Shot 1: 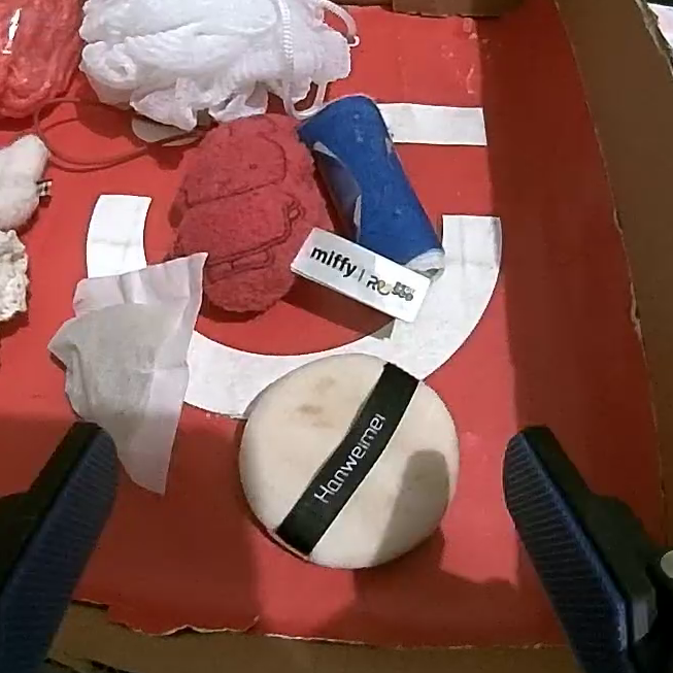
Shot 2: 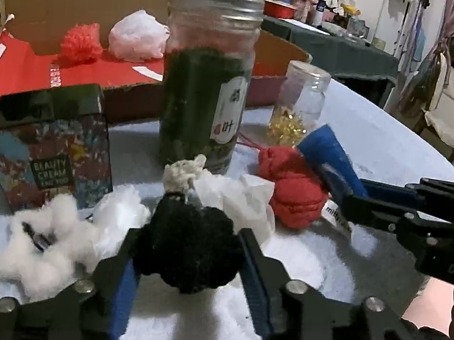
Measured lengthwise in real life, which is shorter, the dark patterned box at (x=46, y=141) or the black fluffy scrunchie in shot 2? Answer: the black fluffy scrunchie
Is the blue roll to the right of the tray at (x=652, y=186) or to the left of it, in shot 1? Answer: left
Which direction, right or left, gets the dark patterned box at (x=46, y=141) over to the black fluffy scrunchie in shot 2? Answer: right
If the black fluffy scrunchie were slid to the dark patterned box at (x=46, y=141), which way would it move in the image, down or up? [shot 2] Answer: up
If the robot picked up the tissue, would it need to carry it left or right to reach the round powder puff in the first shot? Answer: right
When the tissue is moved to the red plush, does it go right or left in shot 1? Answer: right
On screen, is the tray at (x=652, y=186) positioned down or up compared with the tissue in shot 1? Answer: up
